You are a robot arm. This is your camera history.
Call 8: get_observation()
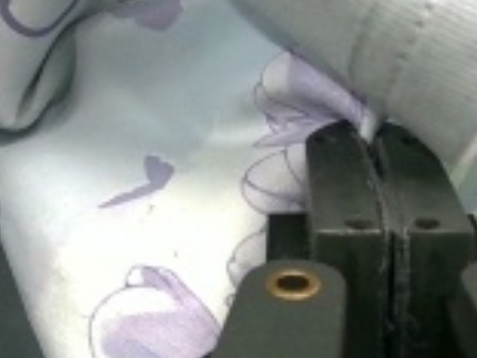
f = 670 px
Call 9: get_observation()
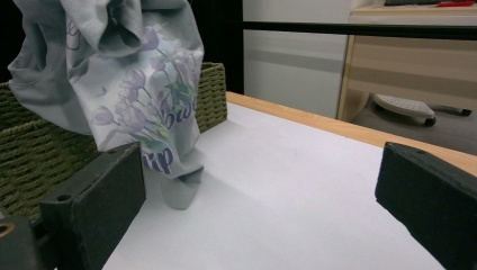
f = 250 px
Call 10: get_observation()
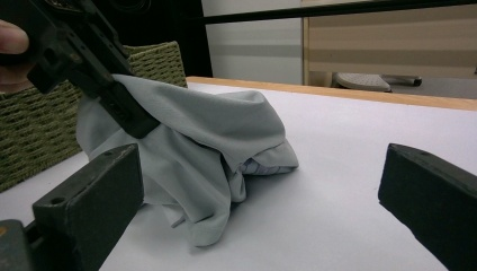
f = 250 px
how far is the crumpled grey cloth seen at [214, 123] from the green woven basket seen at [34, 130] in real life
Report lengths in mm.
That's roughly 296 mm.
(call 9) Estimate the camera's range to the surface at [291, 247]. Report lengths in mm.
256 mm or so.
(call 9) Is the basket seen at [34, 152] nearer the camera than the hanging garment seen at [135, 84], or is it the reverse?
The hanging garment.
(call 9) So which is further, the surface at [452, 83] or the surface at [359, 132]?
Looks like the surface at [452, 83].
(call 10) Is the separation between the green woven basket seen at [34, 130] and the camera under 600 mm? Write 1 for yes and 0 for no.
1
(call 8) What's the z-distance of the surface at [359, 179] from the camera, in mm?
91 mm, roughly.
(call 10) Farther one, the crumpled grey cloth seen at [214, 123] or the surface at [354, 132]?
I'd go with the surface at [354, 132].
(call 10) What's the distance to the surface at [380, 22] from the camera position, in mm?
Looks like 1194 mm.
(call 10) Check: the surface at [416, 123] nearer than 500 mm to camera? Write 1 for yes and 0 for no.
1
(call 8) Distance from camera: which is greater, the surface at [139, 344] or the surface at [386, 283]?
The surface at [139, 344] lies farther out.
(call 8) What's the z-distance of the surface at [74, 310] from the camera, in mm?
The surface at [74, 310] sits about 113 mm away.
